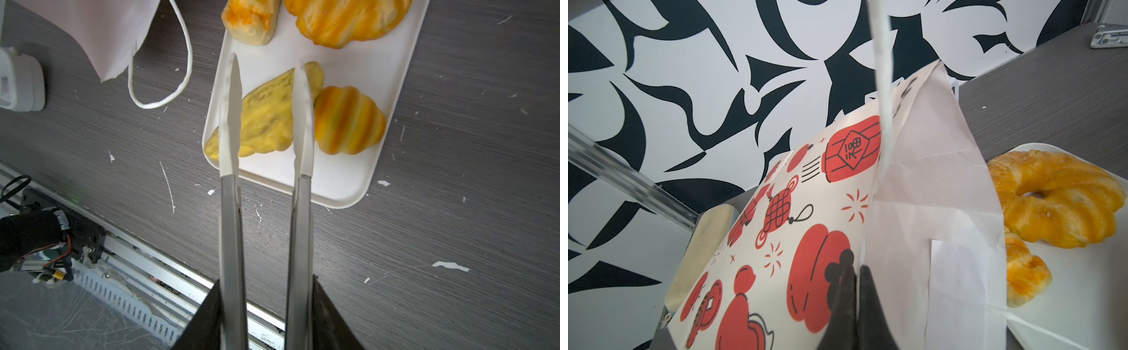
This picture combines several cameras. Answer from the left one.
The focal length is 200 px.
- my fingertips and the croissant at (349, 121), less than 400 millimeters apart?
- yes
